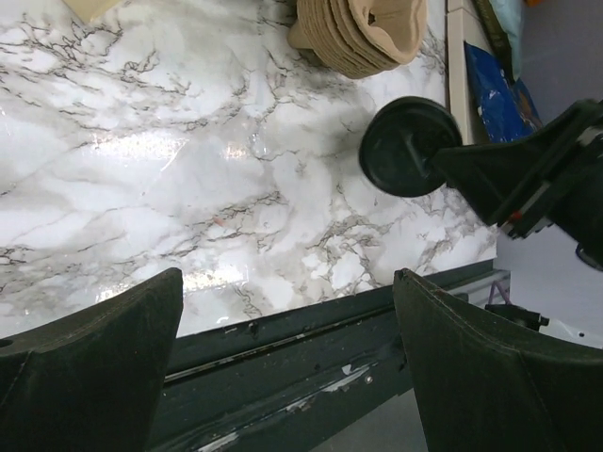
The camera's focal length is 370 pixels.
[request] Give me the depth of the spot at (577, 184).
[reply] around 0.229 m
[request] Give me the depth of the spot at (274, 379).
[reply] around 0.365 m
[request] Give me the depth of the spot at (456, 129).
[reply] around 0.317 m
[request] Give me the depth of the spot at (152, 266).
[reply] around 0.275 m
